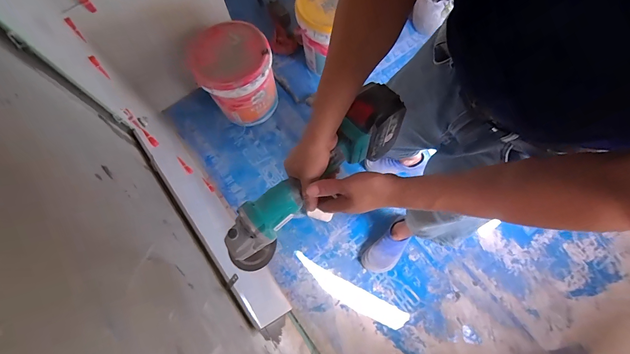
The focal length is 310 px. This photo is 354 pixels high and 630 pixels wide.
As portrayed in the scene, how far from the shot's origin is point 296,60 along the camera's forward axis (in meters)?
1.558

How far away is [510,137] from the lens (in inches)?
18.97

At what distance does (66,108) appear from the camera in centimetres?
57.2

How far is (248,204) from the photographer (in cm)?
50.1

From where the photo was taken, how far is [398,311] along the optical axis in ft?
3.854

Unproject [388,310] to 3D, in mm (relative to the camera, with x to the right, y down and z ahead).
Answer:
(279, 508, 1178)

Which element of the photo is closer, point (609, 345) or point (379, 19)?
point (379, 19)

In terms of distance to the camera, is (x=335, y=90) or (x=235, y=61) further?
(x=235, y=61)

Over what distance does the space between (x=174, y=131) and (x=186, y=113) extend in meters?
0.119

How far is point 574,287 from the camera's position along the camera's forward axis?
1159 mm

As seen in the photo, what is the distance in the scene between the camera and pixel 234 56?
45.75 inches

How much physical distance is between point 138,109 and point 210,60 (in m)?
0.463

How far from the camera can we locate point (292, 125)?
4.689 feet

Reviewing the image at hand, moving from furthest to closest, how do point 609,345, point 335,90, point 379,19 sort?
point 609,345, point 335,90, point 379,19

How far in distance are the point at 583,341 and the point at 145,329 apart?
4.656 feet

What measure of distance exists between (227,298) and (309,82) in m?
1.132

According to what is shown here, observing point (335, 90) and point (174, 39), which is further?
point (174, 39)

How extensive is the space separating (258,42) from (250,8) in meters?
0.575

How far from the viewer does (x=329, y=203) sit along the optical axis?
0.486m

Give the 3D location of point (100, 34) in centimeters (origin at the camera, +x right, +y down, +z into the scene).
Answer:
(-72.0, -47.9, 103.5)

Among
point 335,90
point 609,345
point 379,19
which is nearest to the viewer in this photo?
point 379,19

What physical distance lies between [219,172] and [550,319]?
1.417m

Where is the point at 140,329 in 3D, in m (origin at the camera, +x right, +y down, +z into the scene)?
(-0.189, 0.166, 0.336)
